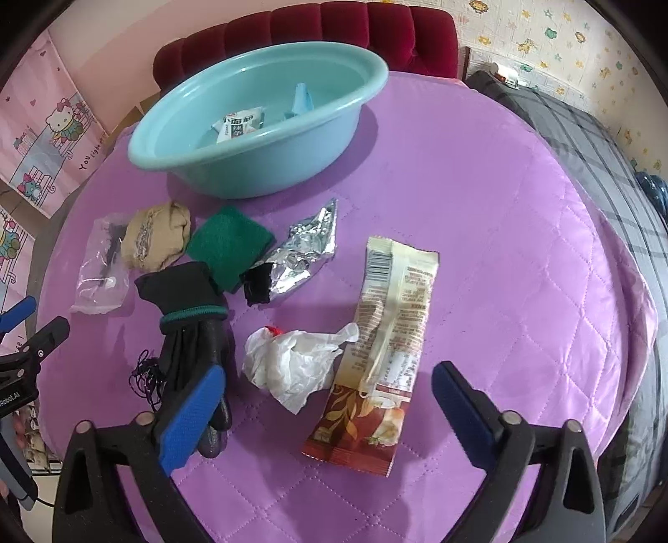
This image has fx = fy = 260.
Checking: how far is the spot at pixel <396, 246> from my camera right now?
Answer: 7.2in.
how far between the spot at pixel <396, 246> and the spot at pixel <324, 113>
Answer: 4.2in.
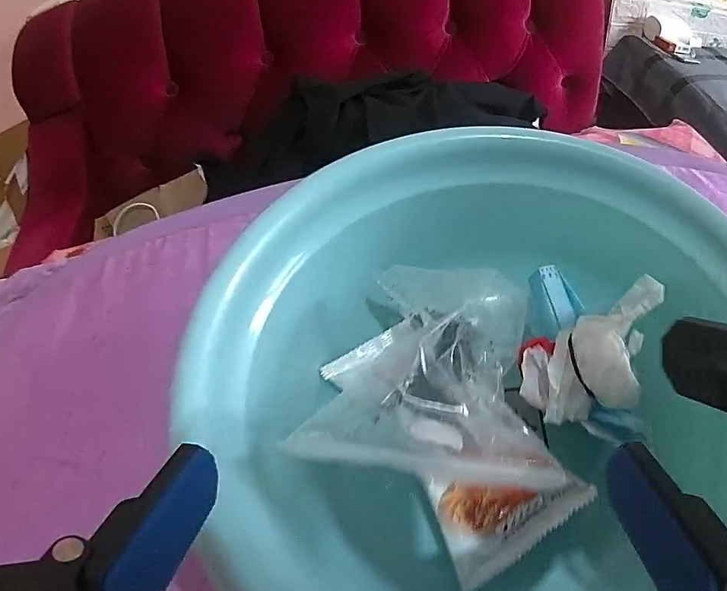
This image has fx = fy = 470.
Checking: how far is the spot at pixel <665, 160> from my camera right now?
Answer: 13.9in.
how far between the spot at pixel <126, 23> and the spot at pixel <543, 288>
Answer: 34.5in.
